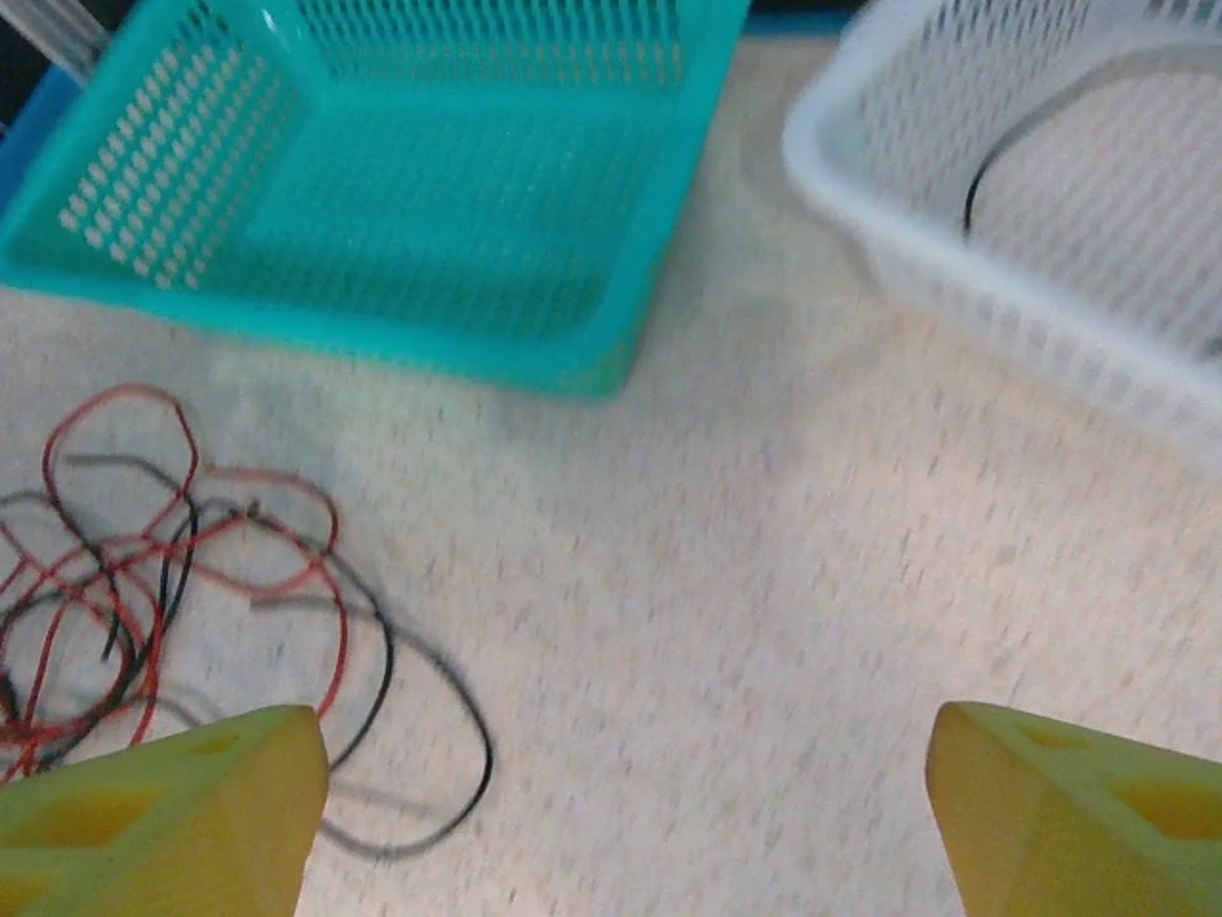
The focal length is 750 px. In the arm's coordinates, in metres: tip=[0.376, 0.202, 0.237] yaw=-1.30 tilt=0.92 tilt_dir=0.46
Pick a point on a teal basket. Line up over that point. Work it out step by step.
Teal basket: at (422, 191)
Going straight down, the gripper lands at: (762, 790)
Error right in the picture ≈ -0.172 m
Error up in the picture ≈ 0.336 m
Picture right, in the arm's axes = (cos(yaw), sin(yaw)) = (cos(-1.30), sin(-1.30)) = (0.267, -0.964)
Picture up, in the arm's axes = (-sin(yaw), cos(yaw)) = (0.964, 0.267)
Move = error right × picture right + error up × picture up = -0.172 × (0.267, -0.964) + 0.336 × (0.964, 0.267) = (0.278, 0.256) m
Target = tip + move = (0.376, 0.202) + (0.278, 0.256) = (0.654, 0.458) m
Length of the move = √(0.278² + 0.256²) = 0.378 m
Lined up already (within 0.02 m)? 0.378 ≥ 0.02, so no
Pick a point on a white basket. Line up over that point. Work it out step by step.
White basket: at (993, 287)
Going straight down, the gripper lands at: (762, 790)
Error right in the picture ≈ 0.093 m
Error up in the picture ≈ 0.139 m
Picture right, in the arm's axes = (cos(yaw), sin(yaw)) = (cos(-1.30), sin(-1.30)) = (0.267, -0.964)
Picture up, in the arm's axes = (-sin(yaw), cos(yaw)) = (0.964, 0.267)
Move = error right × picture right + error up × picture up = 0.093 × (0.267, -0.964) + 0.139 × (0.964, 0.267) = (0.159, -0.053) m
Target = tip + move = (0.376, 0.202) + (0.159, -0.053) = (0.535, 0.149) m
Length of the move = √(0.159² + (-0.053)²) = 0.168 m
Lined up already (within 0.02 m)? 0.168 ≥ 0.02, so no
